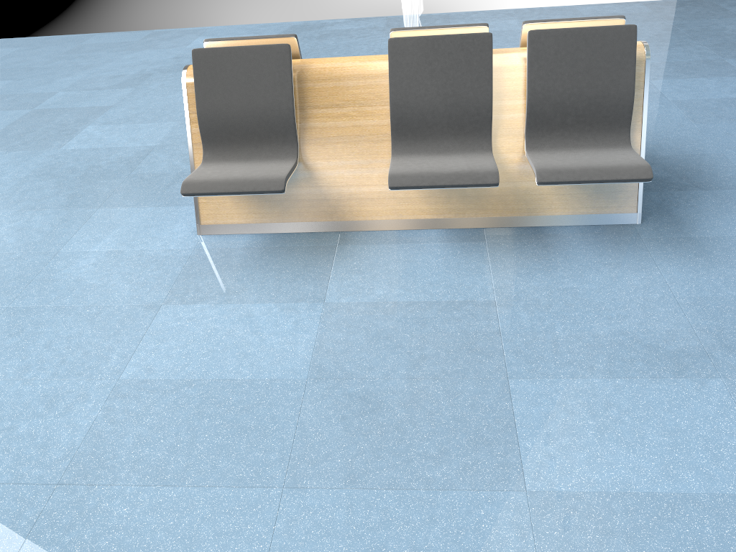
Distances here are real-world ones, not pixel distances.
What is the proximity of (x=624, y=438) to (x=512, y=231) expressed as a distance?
1.37 metres

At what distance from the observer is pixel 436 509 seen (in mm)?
1870

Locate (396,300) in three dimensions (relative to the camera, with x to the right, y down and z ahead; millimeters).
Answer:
(123, 105, 2770)

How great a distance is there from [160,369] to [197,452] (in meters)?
0.50

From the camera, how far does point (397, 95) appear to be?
3.07 m

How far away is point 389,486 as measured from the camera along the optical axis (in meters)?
1.95

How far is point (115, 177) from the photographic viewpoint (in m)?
4.13

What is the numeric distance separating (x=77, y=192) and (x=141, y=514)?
2.65 meters

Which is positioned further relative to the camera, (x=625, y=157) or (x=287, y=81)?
(x=287, y=81)

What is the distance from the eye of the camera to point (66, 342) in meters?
2.68

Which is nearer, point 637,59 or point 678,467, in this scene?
point 678,467

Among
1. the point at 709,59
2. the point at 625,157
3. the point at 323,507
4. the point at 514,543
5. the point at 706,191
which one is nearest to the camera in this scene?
the point at 514,543

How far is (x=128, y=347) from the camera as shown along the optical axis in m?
2.62

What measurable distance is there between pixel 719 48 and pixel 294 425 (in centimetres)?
544

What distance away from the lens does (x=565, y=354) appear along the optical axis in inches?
94.4

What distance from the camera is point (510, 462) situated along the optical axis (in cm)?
199

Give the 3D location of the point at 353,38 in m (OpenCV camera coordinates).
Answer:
(-0.15, -2.58, 6.93)

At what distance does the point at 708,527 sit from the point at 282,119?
2438 millimetres

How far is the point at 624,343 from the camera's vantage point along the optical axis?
2.43 metres

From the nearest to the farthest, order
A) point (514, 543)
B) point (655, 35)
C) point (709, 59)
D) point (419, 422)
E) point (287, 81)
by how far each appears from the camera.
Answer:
point (514, 543), point (419, 422), point (287, 81), point (709, 59), point (655, 35)

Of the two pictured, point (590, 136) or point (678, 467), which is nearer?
point (678, 467)

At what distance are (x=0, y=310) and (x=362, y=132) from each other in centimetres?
189

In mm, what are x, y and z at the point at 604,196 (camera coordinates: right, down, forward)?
(1171, -394, 3160)
